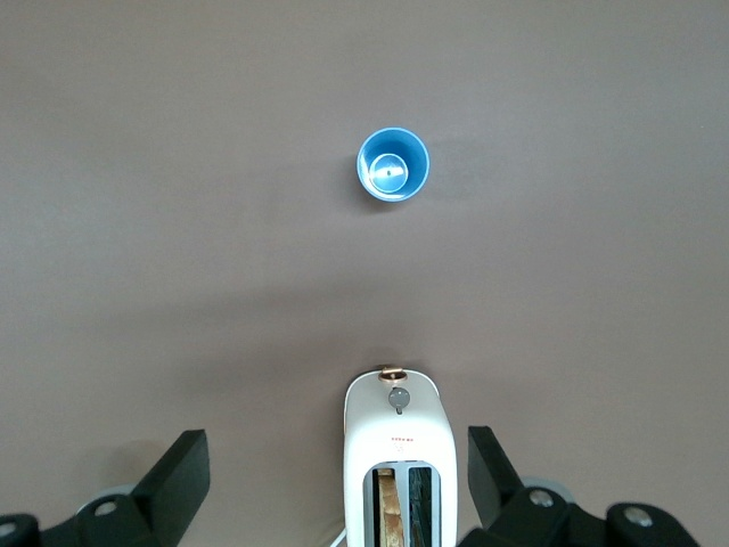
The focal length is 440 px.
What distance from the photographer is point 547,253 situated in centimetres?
61.9

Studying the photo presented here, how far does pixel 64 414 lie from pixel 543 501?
2.487 ft

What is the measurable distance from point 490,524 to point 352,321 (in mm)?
549

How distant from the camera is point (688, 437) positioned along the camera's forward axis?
65.8 cm

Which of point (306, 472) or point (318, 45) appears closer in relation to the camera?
point (318, 45)

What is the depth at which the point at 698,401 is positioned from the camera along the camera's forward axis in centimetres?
65.0

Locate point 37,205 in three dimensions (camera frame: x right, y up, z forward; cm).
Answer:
(-46.1, 9.7, 60.9)

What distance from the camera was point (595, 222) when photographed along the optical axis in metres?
0.613

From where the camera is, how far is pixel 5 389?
0.649m

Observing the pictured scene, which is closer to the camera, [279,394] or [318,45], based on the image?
[318,45]

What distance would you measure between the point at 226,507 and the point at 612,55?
85.6 cm

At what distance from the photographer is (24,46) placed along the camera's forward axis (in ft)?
1.905

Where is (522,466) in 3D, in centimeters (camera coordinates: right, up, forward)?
(23.6, -29.1, 66.6)

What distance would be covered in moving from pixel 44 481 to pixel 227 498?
0.281m

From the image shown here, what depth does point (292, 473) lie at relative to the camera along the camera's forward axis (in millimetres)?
670

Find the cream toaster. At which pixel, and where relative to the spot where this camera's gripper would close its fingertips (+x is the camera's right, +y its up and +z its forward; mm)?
(400, 457), offset (48, -145, 329)

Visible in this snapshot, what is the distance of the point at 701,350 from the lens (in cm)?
63.8

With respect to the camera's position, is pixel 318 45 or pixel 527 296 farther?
pixel 527 296
